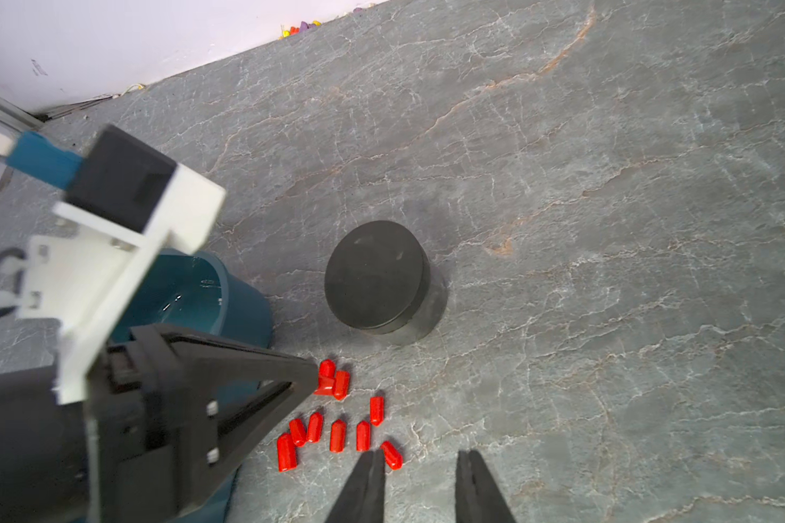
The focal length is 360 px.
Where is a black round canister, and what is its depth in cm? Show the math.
Location: (378, 276)
Edges: (337, 317), (426, 256)
Apparent size = √((426 − 337)² + (317 − 256)²) = 108 px
True size ≈ 6.6 cm
Distance from the camera = focal length × true size ÷ apparent size = 360 × 6.6 ÷ 108 = 22.0 cm
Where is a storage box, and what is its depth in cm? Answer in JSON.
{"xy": [195, 297], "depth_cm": 32.8}
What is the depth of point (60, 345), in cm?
12.9
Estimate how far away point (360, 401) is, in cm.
26.3
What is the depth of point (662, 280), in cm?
22.7
